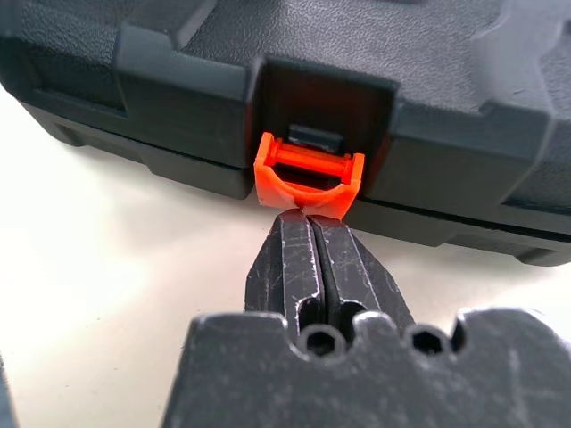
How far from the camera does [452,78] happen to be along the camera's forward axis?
79mm

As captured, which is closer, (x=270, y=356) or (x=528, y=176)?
(x=270, y=356)

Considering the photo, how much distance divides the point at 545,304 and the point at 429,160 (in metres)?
0.085

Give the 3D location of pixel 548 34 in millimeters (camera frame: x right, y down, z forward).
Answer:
(66, -44, 88)

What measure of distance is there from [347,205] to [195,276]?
61 mm

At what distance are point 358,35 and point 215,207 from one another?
7.7 cm

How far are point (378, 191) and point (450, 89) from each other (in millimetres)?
29

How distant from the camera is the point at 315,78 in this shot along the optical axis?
0.080m

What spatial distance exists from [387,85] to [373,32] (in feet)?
0.056

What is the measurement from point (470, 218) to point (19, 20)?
127 mm

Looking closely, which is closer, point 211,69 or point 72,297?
point 211,69

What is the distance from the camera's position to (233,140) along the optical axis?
0.092 meters

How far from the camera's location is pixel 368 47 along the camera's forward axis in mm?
82

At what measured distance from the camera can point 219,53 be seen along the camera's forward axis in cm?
8.0

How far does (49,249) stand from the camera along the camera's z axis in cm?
12.5

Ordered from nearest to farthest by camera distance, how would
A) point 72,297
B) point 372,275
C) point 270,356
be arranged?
point 270,356, point 372,275, point 72,297

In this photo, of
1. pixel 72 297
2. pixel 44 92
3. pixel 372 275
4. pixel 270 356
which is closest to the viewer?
pixel 270 356

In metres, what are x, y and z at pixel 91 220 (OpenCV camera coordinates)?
(-0.071, 0.003, 0.131)

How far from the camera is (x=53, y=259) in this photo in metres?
0.123

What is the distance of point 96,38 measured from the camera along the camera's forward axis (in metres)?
0.084

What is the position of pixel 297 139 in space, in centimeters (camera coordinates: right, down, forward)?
(0.4, -1.8, 8.8)

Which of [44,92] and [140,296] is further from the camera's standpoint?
[140,296]

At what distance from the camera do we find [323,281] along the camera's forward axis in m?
0.067
